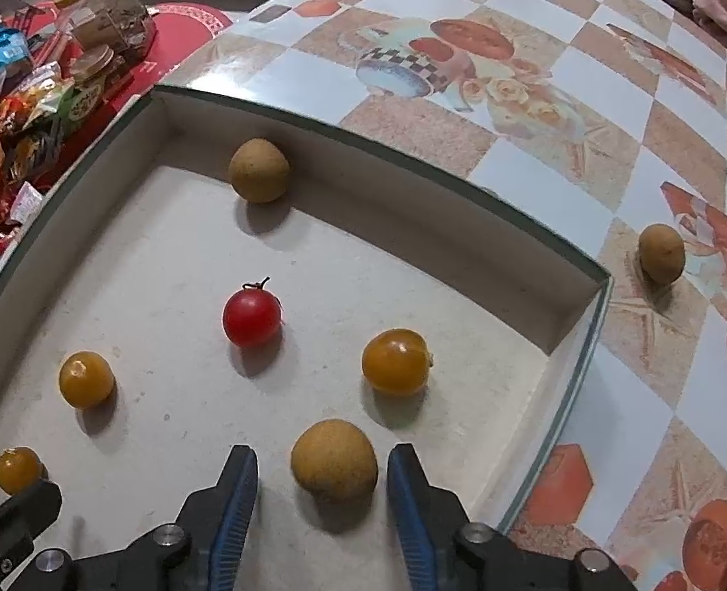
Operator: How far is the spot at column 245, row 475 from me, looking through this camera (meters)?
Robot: 0.099 meters
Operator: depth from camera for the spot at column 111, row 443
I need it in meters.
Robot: 0.127 meters
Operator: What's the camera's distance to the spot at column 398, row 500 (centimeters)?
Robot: 10.0 centimeters
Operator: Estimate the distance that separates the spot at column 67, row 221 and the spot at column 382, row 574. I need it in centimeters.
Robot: 19.5 centimeters
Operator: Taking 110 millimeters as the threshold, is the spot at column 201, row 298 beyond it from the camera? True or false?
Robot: true
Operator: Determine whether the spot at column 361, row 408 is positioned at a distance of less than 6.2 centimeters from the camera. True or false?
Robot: false
